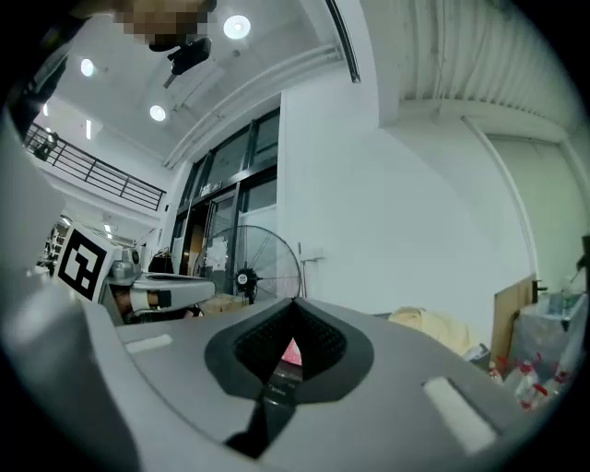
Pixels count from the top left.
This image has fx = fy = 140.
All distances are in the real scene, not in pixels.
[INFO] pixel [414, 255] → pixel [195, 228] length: 353.8 cm
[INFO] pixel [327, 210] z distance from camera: 108.7 cm
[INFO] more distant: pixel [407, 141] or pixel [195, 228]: Pixel [195, 228]
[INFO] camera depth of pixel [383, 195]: 91.8 cm
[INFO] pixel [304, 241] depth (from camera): 110.7 cm
